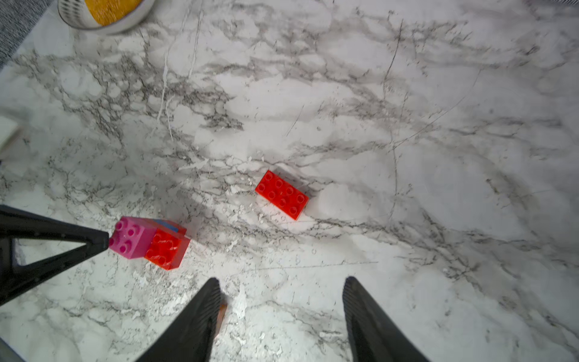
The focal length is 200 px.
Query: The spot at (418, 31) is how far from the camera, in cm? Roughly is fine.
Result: around 31 cm
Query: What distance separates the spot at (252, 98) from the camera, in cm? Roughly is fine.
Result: around 32 cm
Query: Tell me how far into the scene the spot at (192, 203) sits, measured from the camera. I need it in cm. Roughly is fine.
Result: around 29 cm
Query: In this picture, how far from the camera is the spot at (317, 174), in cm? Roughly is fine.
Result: around 28 cm
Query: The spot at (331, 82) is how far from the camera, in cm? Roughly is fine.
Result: around 31 cm
